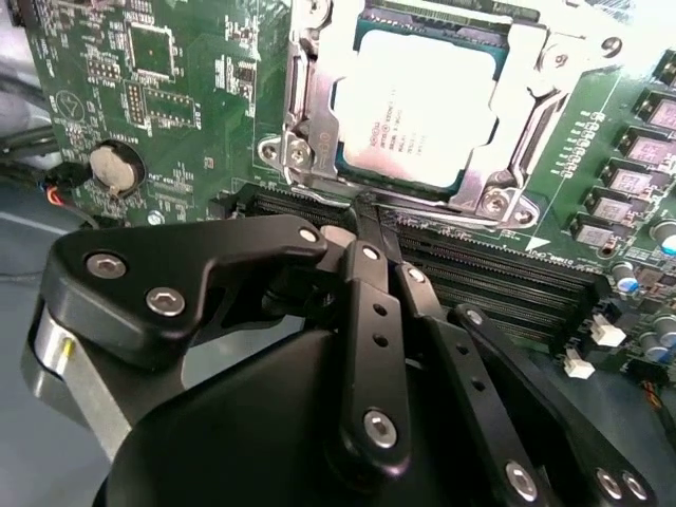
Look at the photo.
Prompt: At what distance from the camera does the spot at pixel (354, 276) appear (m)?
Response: 0.102 m.

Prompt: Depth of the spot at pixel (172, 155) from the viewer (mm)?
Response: 167 mm.

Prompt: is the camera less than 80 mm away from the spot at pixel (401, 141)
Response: No.

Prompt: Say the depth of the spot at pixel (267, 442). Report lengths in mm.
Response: 61 mm.

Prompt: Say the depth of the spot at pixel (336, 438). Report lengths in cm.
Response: 6.0 cm.

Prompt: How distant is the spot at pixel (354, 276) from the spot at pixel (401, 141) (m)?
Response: 0.054 m.

